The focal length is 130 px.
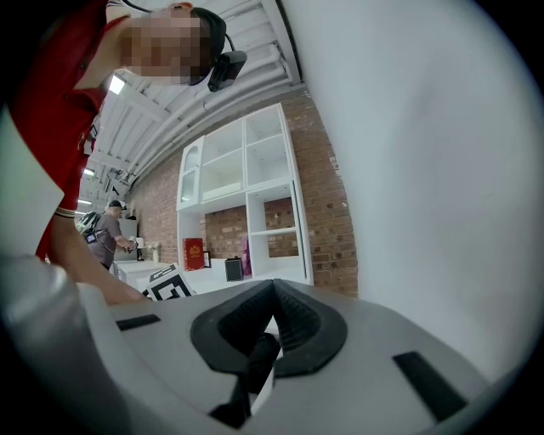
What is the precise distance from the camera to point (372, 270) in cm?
52.3

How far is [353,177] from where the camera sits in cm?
65.5

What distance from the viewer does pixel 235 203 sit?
3.274 feet

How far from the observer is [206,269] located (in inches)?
38.30

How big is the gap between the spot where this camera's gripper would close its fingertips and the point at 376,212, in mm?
564

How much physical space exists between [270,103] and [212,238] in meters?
1.659

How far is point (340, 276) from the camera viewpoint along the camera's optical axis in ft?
2.626

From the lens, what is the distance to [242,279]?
65.8 cm

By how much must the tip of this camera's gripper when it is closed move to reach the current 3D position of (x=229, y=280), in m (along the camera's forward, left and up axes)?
(0.536, 0.232, -0.303)

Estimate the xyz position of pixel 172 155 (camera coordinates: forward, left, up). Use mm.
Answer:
(1815, 1774, 1057)

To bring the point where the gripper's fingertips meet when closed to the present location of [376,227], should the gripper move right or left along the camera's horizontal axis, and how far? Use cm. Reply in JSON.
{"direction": "right", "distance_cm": 45.0}

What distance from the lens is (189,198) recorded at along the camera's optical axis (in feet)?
3.085

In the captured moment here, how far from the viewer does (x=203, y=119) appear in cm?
137.3

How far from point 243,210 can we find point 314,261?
0.724m

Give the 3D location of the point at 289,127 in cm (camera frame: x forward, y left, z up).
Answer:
(109.8, -16.0, 85.8)

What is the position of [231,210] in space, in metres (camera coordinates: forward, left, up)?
(1.176, 0.386, 0.052)

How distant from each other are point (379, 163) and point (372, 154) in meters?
0.056

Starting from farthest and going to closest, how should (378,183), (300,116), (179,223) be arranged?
(300,116) > (179,223) > (378,183)

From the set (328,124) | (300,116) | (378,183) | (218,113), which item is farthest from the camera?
(218,113)

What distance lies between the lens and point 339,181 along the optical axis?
888 mm

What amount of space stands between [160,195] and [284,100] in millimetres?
2322

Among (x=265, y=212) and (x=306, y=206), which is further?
(x=265, y=212)

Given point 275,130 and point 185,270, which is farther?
point 275,130

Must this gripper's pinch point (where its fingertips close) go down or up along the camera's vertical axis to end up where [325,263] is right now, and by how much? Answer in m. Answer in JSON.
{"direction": "down", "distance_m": 0.289}

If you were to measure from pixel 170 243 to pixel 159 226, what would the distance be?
47.6cm

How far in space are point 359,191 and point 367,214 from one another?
133 millimetres

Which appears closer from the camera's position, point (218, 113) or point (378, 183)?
point (378, 183)
